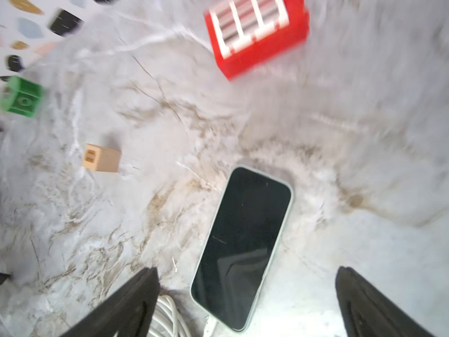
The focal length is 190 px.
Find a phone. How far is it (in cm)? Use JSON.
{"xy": [255, 204], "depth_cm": 19.8}
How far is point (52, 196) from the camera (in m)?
0.312
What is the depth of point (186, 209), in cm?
23.4
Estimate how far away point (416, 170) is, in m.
0.170
